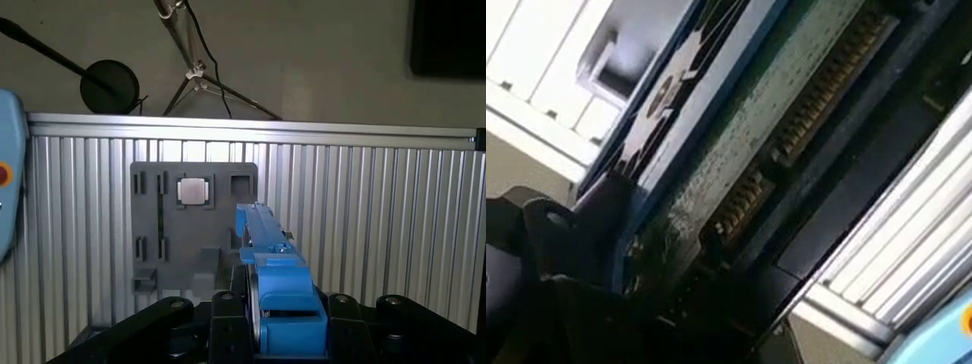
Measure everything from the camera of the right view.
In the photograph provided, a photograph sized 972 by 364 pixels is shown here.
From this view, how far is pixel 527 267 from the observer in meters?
0.105

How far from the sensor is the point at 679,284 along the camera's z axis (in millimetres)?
113

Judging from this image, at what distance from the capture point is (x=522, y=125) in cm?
48.7

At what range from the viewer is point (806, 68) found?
112 mm

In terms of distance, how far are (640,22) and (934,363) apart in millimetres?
376

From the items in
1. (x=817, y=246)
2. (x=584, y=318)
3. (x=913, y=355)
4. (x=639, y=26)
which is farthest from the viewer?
(x=913, y=355)

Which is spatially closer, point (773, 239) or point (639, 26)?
point (773, 239)

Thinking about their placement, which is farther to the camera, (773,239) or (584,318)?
(773,239)

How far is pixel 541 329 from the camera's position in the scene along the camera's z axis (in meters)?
0.091

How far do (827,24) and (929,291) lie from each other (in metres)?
0.516

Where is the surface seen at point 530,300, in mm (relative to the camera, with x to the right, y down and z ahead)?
(-32, 19, 99)

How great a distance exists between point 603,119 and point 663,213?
1.226 feet

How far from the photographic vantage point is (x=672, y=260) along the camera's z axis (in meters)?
0.118

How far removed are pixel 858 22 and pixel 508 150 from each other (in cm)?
132.0

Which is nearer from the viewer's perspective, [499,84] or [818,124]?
[818,124]

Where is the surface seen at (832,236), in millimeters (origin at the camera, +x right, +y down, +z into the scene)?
(17, 9, 112)

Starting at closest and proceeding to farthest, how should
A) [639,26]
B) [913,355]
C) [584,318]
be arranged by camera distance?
1. [584,318]
2. [639,26]
3. [913,355]

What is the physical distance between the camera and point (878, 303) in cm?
58.7

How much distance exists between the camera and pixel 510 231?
11.4 cm

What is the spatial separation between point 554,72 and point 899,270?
0.335 meters

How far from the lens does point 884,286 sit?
1.906 feet

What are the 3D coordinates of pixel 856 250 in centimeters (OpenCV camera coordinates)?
(10.8, 6.0, 56.4)
